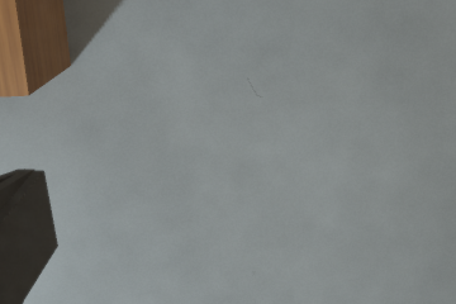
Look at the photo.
| the surface at (127, 256) depth along approach from the gripper tips | 4.6 inches |
| TCP vertical move in camera frame for the surface at (127, 256) | Down |
| the surface at (127, 256) sideways distance from gripper | Left by 3.3 inches |
